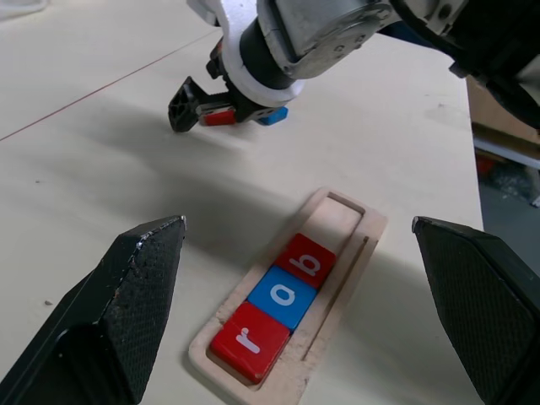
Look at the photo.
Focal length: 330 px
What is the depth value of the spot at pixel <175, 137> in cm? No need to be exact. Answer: 32
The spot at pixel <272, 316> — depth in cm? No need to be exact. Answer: 20
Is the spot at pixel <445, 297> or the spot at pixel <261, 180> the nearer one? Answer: spot at pixel <445, 297>
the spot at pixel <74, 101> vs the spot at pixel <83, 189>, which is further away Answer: spot at pixel <74, 101>
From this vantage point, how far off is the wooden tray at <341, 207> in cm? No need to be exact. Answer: 28
